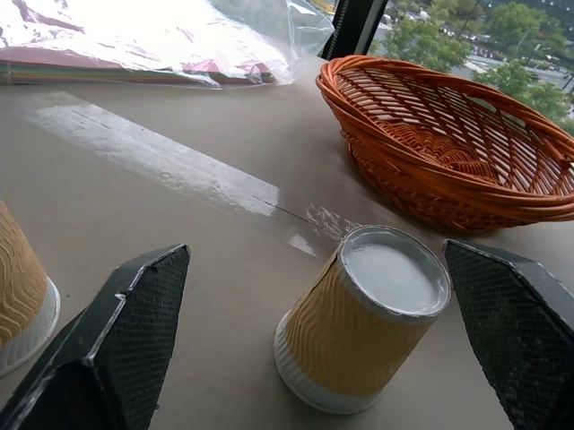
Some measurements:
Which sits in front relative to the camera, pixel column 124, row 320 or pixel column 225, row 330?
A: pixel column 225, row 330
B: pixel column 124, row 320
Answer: B
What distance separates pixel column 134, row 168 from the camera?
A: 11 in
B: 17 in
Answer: A
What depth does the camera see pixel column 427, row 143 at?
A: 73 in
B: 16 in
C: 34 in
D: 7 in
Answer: B
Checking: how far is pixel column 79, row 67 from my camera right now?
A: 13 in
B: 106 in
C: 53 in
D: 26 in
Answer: A
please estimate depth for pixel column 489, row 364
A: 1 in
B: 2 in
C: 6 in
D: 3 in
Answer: D
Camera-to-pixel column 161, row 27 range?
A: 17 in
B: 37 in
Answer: A
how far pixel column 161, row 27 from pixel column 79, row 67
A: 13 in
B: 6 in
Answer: B
